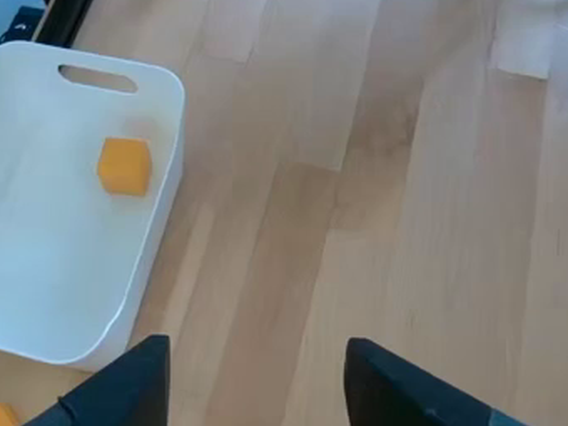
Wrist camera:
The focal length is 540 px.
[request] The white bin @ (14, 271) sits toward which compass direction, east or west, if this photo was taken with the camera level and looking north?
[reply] west
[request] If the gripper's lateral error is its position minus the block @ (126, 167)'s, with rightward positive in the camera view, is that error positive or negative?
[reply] positive
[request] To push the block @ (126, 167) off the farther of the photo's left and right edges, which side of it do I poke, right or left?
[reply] left
